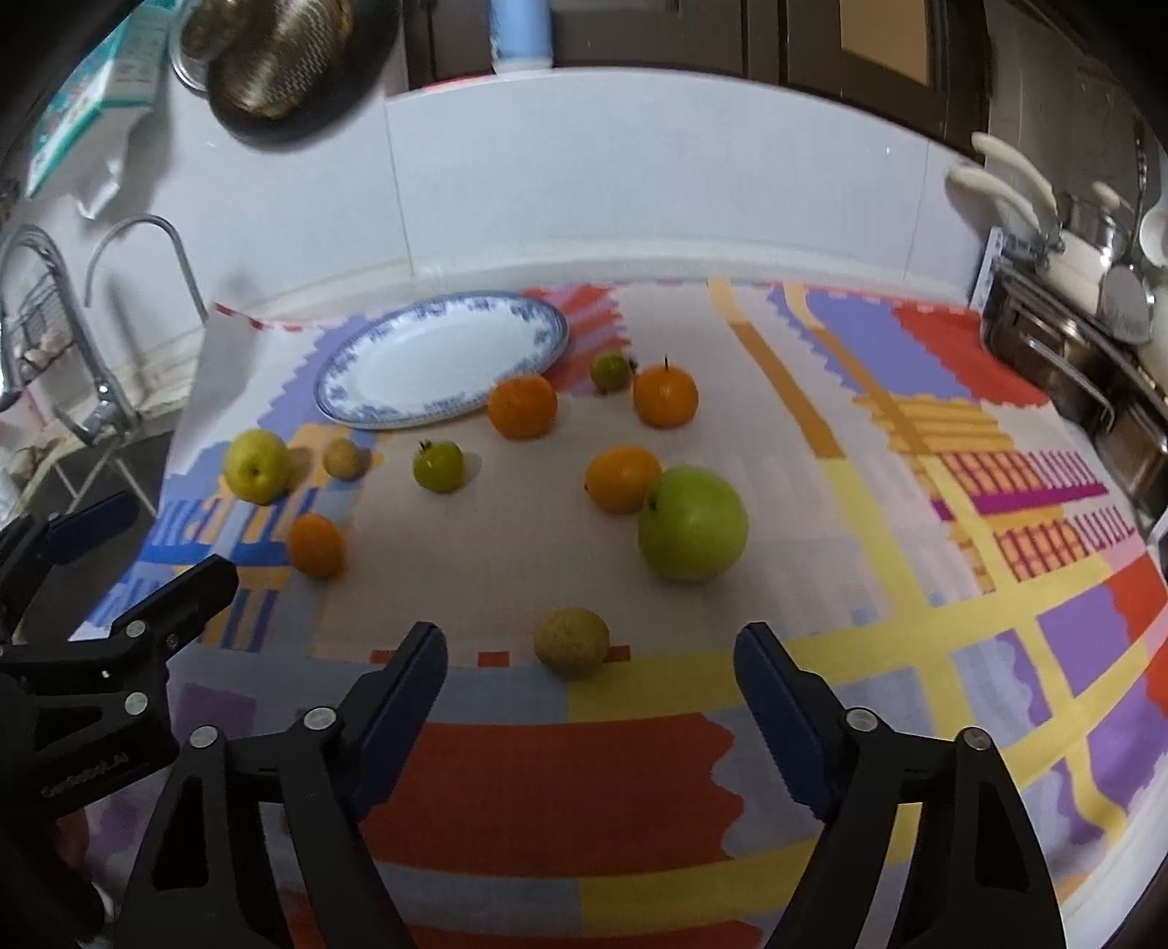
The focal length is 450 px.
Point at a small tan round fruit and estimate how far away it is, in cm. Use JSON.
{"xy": [571, 643], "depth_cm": 15.6}
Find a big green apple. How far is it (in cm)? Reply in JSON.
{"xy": [692, 523], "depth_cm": 16.9}
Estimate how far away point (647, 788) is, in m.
0.135
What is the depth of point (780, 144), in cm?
30.9
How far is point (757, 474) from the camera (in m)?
0.241
